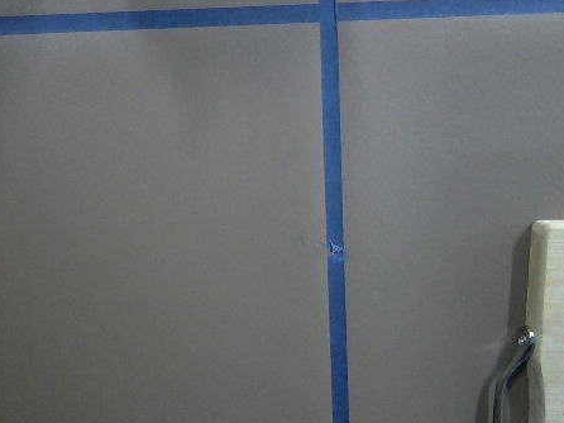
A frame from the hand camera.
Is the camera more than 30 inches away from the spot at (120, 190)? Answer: no
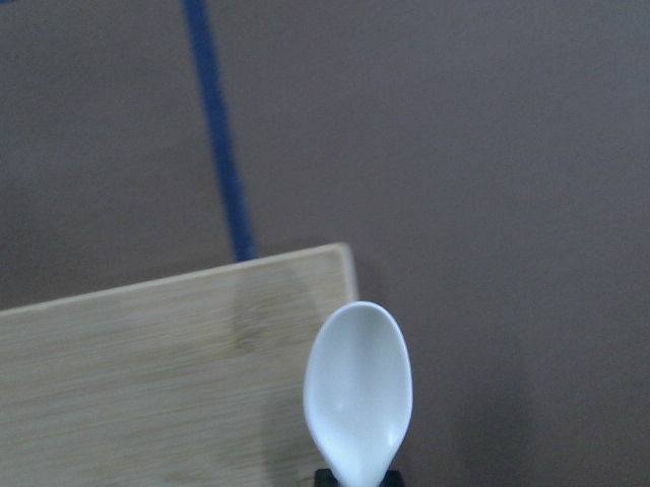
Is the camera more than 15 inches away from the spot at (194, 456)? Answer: no
